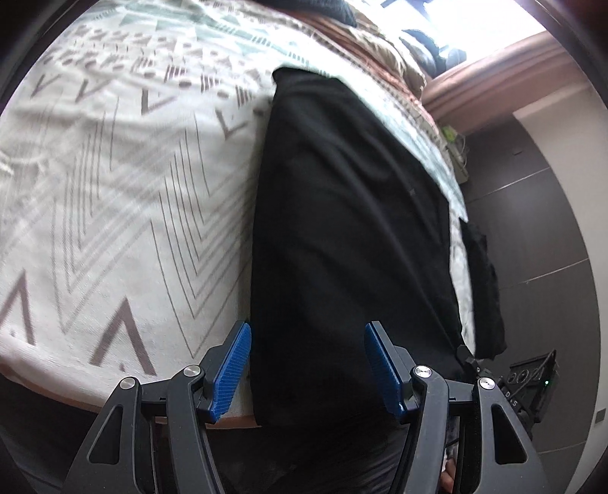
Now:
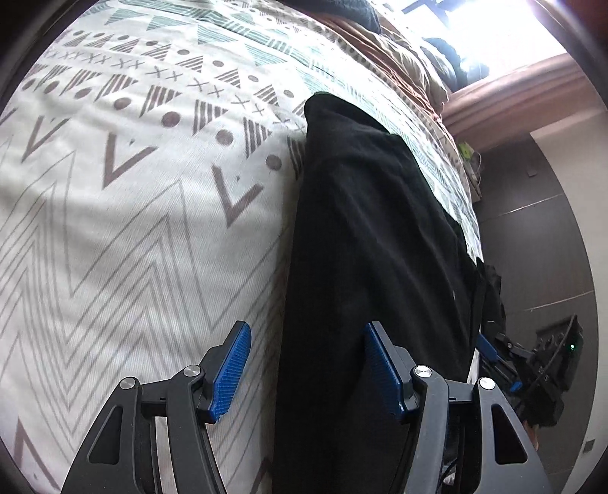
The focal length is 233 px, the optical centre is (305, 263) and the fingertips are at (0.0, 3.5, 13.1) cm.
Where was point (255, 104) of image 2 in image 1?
[243, 79]
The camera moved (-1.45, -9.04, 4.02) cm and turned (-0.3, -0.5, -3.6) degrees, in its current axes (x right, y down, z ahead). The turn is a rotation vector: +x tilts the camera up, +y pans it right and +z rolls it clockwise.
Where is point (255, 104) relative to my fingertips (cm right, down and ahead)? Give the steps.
Match in image 1: (243, 79)
Lens distortion: too large to triangulate
Depth ≈ 18.0 cm
Right of the camera ≈ -4.8 cm
Down from the camera ≈ -15.2 cm
Offset = (right, down, depth) − fingertips = (-4.8, -15.2, 18.0) − (0.0, 3.5, 13.1) = (-4.8, -18.7, 4.9) cm
Between the fingers? no
